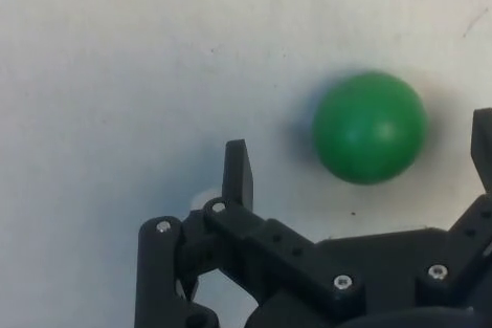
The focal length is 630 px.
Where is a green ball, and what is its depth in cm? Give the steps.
Pixel: (370, 126)
Endpoints: (313, 145), (425, 111)
Size in the image = sqrt((425 - 313)^2 + (145 - 111)^2) = 117 px
Real size: about 4.4 cm
Depth = focal length * real size / size in the image = 630 * 4.4 / 117 = 23.7 cm
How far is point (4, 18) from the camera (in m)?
0.25
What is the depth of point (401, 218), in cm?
30.7
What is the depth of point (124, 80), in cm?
26.2
